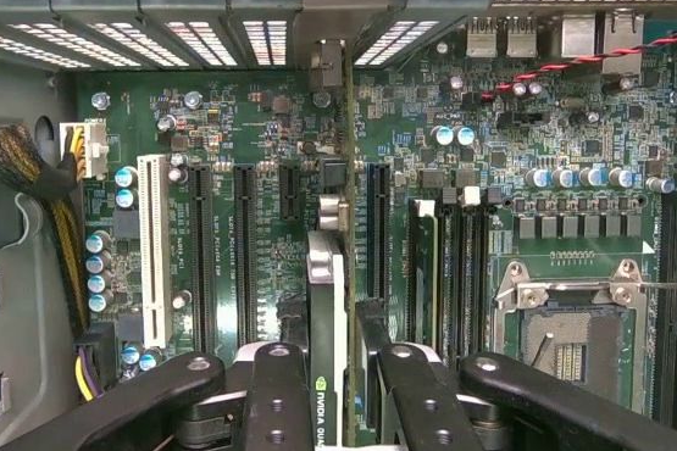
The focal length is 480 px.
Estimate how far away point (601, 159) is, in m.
0.227
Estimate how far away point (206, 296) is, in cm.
22.4
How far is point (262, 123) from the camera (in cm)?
22.0
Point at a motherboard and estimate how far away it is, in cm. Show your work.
Position in the image: (497, 221)
Edge pixels: (88, 270), (660, 220)
Span in pixels = √((660 − 88)² + (270 − 220)²) = 574 px
Physical span ≈ 27.2 cm
Depth = focal length × physical span / span in pixels = 480 × 27.2 / 574 = 22.7 cm
